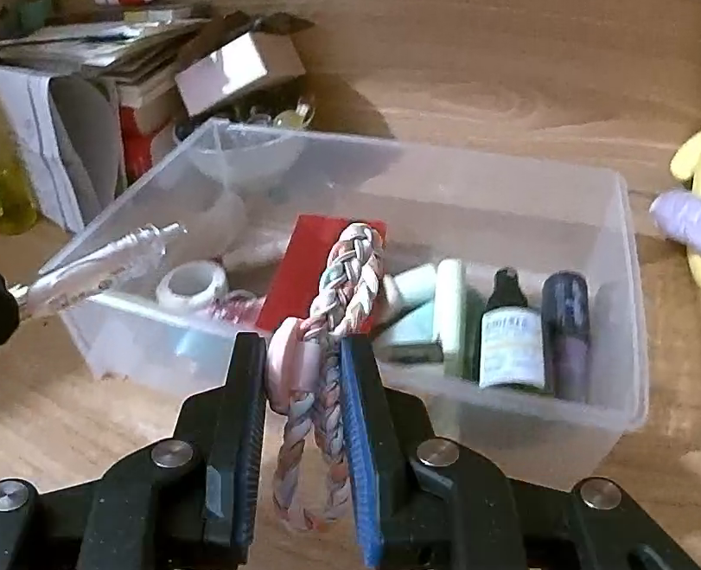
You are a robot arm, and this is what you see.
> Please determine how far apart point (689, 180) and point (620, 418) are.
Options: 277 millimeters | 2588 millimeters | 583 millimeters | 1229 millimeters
277 millimeters
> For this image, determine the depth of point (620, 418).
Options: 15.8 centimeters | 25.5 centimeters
15.8 centimeters
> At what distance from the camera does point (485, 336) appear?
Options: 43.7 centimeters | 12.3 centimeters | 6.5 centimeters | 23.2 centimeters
23.2 centimeters
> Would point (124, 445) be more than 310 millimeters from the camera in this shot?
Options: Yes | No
No
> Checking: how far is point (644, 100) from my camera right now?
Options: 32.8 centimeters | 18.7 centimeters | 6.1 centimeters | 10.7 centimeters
32.8 centimeters
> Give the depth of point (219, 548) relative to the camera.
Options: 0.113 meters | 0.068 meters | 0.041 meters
0.068 meters
